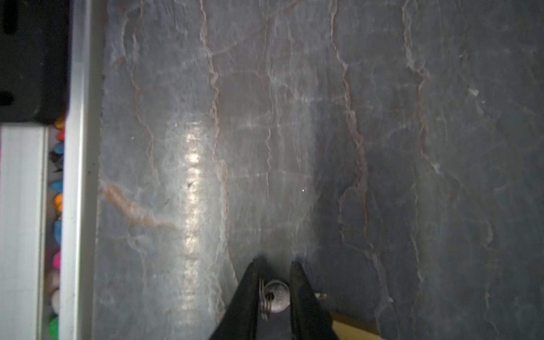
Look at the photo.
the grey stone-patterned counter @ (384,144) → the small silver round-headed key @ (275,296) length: 9.1 centimeters
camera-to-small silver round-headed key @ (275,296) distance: 10.1 centimeters
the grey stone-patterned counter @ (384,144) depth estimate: 10.2 centimeters
